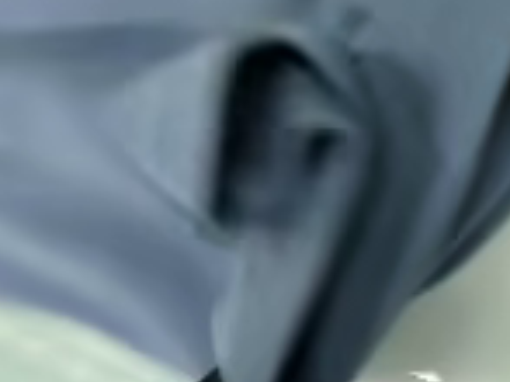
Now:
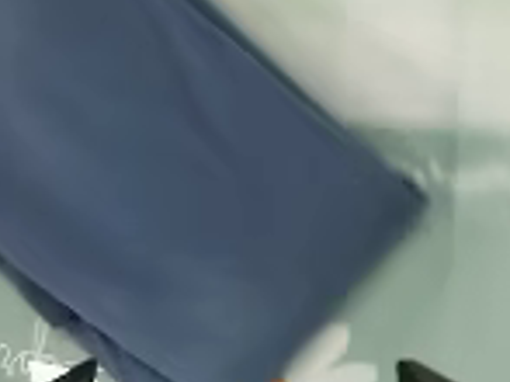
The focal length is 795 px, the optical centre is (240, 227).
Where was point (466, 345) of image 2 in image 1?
out of view
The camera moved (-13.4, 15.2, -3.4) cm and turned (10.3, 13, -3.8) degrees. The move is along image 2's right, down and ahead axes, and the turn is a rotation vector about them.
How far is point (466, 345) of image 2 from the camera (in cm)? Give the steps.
In image 1: out of view, so can't triangulate
Depth by eye: about 30.8 cm
